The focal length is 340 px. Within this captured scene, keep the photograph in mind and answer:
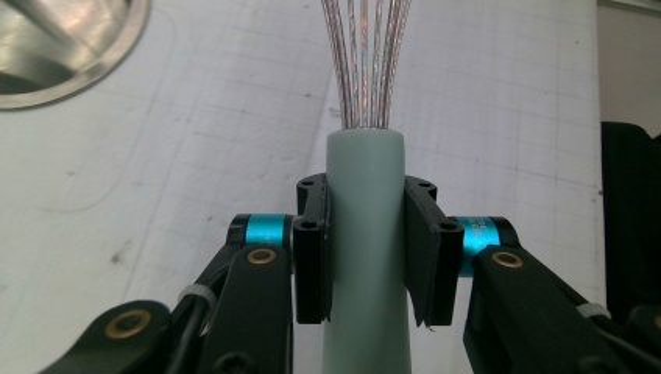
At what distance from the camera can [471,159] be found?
20.1cm

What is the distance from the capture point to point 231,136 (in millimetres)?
201

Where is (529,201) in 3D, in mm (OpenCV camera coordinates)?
(115, 8, 194)

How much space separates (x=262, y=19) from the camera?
0.742 ft

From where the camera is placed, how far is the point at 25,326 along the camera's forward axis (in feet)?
0.554

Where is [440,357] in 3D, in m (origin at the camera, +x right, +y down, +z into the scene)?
(0.055, 0.086, 0.170)

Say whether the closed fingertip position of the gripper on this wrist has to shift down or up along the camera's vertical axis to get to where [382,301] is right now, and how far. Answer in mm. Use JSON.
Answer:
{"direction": "down", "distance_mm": 19}

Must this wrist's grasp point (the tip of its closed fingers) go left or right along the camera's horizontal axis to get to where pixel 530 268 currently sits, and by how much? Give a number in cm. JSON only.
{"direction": "right", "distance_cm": 2.7}

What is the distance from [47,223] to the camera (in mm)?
184

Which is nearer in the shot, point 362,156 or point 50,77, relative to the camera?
point 362,156

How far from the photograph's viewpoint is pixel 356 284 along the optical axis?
7.9 centimetres

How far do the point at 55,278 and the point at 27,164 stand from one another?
70 millimetres

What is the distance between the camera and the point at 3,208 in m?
0.186

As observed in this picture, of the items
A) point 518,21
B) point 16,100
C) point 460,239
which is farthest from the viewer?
point 518,21

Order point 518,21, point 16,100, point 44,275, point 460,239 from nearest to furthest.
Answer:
point 460,239 → point 44,275 → point 16,100 → point 518,21

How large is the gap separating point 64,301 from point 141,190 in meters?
0.067

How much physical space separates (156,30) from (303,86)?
10.6 centimetres

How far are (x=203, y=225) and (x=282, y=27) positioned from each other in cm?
13.9

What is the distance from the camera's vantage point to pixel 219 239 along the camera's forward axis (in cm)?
18.4

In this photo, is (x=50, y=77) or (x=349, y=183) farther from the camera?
(x=50, y=77)

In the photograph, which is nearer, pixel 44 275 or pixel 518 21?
pixel 44 275

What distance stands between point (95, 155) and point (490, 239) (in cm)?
21.3

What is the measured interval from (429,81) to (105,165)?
20.2 centimetres

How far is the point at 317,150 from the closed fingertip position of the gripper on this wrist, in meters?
0.093

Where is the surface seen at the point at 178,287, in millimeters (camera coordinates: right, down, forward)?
(-80, 52, 176)

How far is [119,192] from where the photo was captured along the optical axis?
0.623ft

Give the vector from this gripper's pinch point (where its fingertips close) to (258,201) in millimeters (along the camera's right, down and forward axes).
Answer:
(-50, 1, 77)
